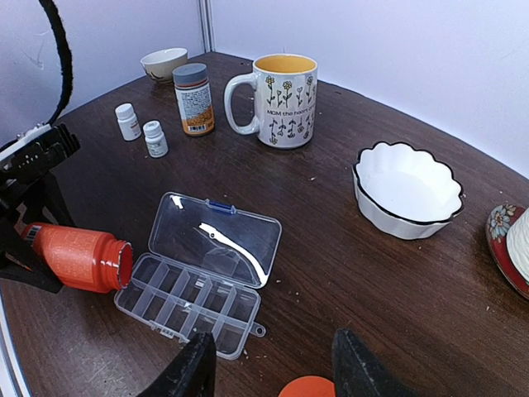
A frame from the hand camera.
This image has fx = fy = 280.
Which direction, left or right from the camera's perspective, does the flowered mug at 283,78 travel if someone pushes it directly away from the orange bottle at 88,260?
Right.

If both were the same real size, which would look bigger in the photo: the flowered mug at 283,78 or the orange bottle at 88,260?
The orange bottle.

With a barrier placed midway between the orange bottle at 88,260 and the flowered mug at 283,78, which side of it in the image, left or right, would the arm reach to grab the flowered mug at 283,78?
Right.

